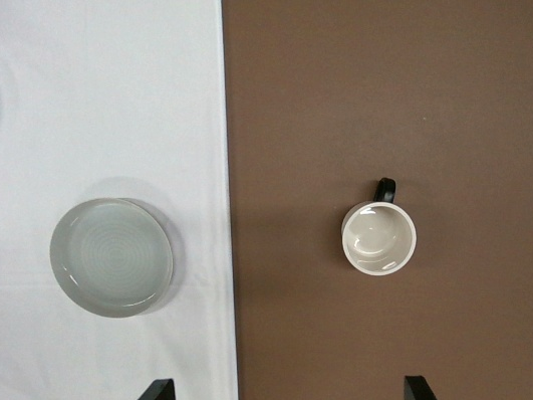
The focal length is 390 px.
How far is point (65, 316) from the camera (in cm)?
60.2
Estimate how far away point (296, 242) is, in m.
0.578
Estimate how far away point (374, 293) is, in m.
0.589
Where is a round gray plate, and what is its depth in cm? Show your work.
Pixel: (110, 255)
Edges: (50, 257), (174, 257)
Apparent size = 174 - 50 = 124 px
True size ≈ 18.6 cm
Distance = focal length · true size / apparent size = 390 · 18.6 / 124 = 58.5 cm
